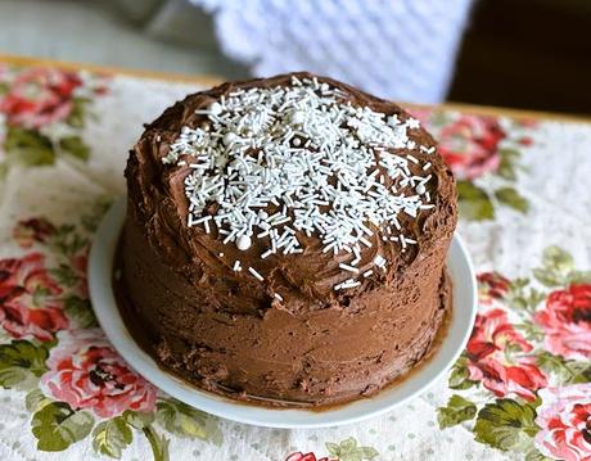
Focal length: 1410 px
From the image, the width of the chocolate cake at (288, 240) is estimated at 7.9 inches.
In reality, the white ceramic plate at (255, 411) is 8.7 inches wide.
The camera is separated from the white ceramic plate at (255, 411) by 33.6 inches.
